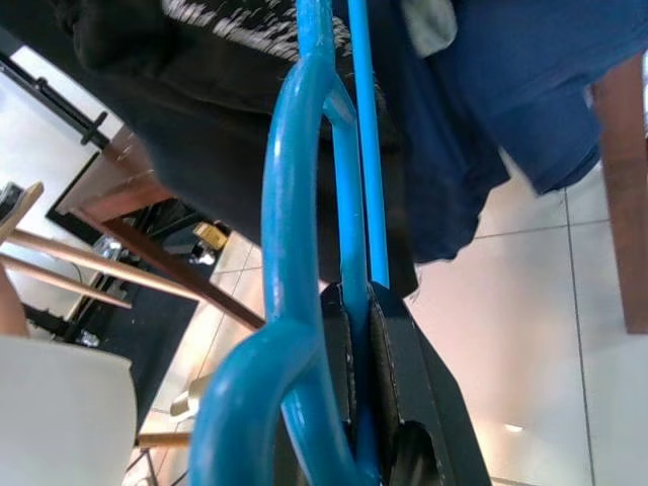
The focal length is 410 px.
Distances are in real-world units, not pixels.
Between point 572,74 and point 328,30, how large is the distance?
1.049 feet

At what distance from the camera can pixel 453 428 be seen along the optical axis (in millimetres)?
64

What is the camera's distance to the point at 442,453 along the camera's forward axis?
0.059 meters

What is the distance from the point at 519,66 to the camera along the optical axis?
0.332m

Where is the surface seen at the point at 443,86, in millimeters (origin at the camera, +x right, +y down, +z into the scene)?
(111, -138, 369)

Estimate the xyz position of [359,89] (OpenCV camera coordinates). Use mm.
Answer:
(11, -44, 120)

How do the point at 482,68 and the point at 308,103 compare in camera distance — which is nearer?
the point at 308,103

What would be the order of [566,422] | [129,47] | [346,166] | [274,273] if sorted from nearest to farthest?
[274,273] → [346,166] → [129,47] → [566,422]

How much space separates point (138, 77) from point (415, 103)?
9.05 inches

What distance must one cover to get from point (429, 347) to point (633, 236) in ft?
2.147

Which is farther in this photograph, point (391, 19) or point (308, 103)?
point (391, 19)

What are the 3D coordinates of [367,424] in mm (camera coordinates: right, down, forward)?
(8, 34, 74)

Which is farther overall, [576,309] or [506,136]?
[576,309]

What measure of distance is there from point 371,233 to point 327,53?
2.23 inches

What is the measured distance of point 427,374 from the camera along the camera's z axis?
0.072 meters

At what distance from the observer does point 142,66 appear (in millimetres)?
290

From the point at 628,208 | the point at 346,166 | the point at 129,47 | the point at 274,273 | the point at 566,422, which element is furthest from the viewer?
the point at 566,422

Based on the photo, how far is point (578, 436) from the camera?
0.750 meters

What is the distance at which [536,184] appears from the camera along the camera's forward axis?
16.50 inches

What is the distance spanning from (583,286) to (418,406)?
1.015 m

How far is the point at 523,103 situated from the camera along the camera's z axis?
13.80 inches

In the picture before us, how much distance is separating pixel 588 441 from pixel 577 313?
25.8 cm

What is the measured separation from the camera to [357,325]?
3.49 inches
